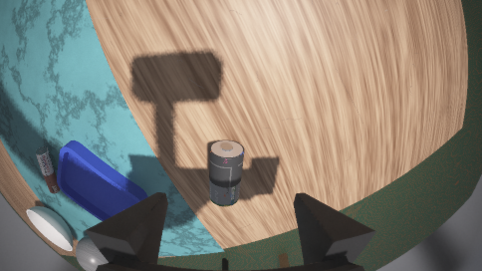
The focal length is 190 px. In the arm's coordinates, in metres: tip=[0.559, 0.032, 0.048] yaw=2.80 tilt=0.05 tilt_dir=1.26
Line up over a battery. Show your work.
Battery: at (225, 171)
Going straight down, the gripper lands at: (230, 168)
Error right in the picture: about -0.003 m
Error up in the picture: about -0.002 m
Picture right, in the arm's axes = (cos(yaw), sin(yaw)) = (cos(2.80), sin(2.80)) = (-0.942, 0.335)
Picture up, in the arm's axes = (-sin(yaw), cos(yaw)) = (-0.335, -0.942)
Move = error right * picture right + error up * picture up = -0.003 * (-0.942, 0.335) + (-0.002) * (-0.335, -0.942) = (0.003, 0.001) m
New position = tip + move = (0.559, 0.032) + (0.003, 0.001) = (0.562, 0.033) m
Distance to move = sqrt(0.003^2 + 0.001^2) = 0.003 m
Lined up to begin with (within 0.02 m)? 0.003 < 0.02, so yes
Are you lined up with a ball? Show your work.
Ball: at (89, 255)
Going straight down, the gripper lands at: (230, 168)
Error right in the picture: about -0.203 m
Error up in the picture: about -0.159 m
Picture right, in the arm's axes = (cos(yaw), sin(yaw)) = (cos(2.80), sin(2.80)) = (-0.942, 0.335)
Picture up, in the arm's axes = (-sin(yaw), cos(yaw)) = (-0.335, -0.942)
Move = error right * picture right + error up * picture up = -0.203 * (-0.942, 0.335) + (-0.159) * (-0.335, -0.942) = (0.244, 0.082) m
New position = tip + move = (0.559, 0.032) + (0.244, 0.082) = (0.803, 0.114) m
Distance to move = sqrt(0.244^2 + 0.082^2) = 0.257 m
Lined up (within 0.02 m)? 0.257 >= 0.02, so no
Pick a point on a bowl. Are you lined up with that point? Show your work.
Bowl: at (50, 230)
Going straight down, the gripper lands at: (230, 168)
Error right in the picture: about -0.358 m
Error up in the picture: about -0.196 m
Picture right, in the arm's axes = (cos(yaw), sin(yaw)) = (cos(2.80), sin(2.80)) = (-0.942, 0.335)
Picture up, in the arm's axes = (-sin(yaw), cos(yaw)) = (-0.335, -0.942)
Move = error right * picture right + error up * picture up = -0.358 * (-0.942, 0.335) + (-0.196) * (-0.335, -0.942) = (0.403, 0.065) m
New position = tip + move = (0.559, 0.032) + (0.403, 0.065) = (0.962, 0.097) m
Distance to move = sqrt(0.403^2 + 0.065^2) = 0.408 m
Lined up (within 0.02 m)? 0.408 >= 0.02, so no
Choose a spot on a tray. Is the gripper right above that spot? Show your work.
Tray: at (94, 185)
Going straight down, the gripper lands at: (230, 168)
Error right in the picture: about -0.157 m
Error up in the picture: about -0.052 m
Picture right, in the arm's axes = (cos(yaw), sin(yaw)) = (cos(2.80), sin(2.80)) = (-0.942, 0.335)
Picture up, in the arm's axes = (-sin(yaw), cos(yaw)) = (-0.335, -0.942)
Move = error right * picture right + error up * picture up = -0.157 * (-0.942, 0.335) + (-0.052) * (-0.335, -0.942) = (0.165, -0.004) m
New position = tip + move = (0.559, 0.032) + (0.165, -0.004) = (0.724, 0.028) m
Distance to move = sqrt(0.165^2 + (-0.004)^2) = 0.165 m
Lined up (within 0.02 m)? 0.165 >= 0.02, so no
